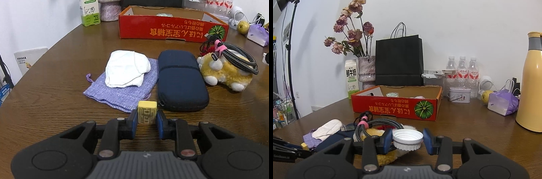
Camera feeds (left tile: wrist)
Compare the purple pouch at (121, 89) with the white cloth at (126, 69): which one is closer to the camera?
the purple pouch
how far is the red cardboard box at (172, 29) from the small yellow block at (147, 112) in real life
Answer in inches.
11.4 inches
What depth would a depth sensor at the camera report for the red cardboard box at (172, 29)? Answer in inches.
14.4 inches
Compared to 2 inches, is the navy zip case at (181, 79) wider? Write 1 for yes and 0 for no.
1
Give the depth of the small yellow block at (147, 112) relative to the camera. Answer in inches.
5.7 inches
